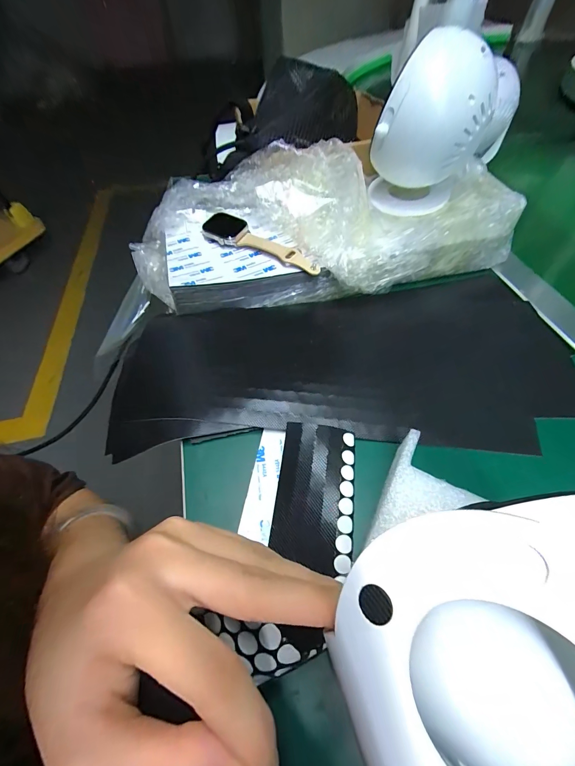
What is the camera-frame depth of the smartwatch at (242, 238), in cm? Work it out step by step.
Edge pixels: (202, 225), (320, 268)
True span across the line of sight ≈ 12.2 cm
Apparent span = √((320 - 202)² + (268 - 225)²) = 126 px
Focal length ≈ 310 px
Depth = focal length · true span / apparent span = 310 · 12.2 / 126 = 30.0 cm
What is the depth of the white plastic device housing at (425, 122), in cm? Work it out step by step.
Edge pixels: (474, 32), (388, 215)
True span across the line of sight ≈ 18.6 cm
Apparent span = √((474 - 388)² + (215 - 32)²) = 202 px
Depth = focal length · true span / apparent span = 310 · 18.6 / 202 = 28.5 cm
